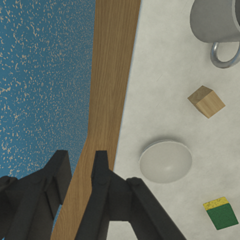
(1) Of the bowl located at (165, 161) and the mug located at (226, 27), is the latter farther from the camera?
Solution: Nope
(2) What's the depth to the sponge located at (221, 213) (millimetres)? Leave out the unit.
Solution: 440
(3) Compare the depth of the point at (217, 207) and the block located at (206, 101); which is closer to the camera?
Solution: block located at (206, 101)
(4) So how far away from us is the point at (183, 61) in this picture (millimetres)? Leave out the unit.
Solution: 292
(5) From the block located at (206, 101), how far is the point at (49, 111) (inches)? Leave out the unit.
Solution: 15.1
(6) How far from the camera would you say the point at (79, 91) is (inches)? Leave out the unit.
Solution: 30.5
